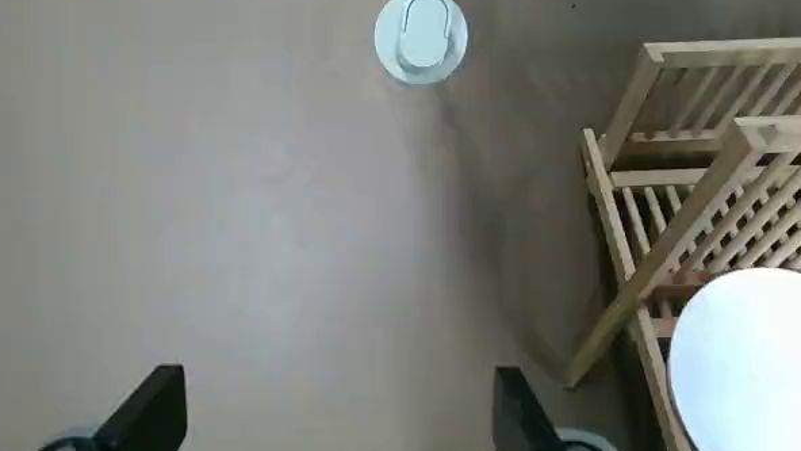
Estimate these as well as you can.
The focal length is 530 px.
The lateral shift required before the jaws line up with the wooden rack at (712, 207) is 22.4 cm right.
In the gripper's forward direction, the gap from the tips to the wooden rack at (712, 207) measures 18.5 cm.
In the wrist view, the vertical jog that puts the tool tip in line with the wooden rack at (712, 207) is 2.6 cm up.
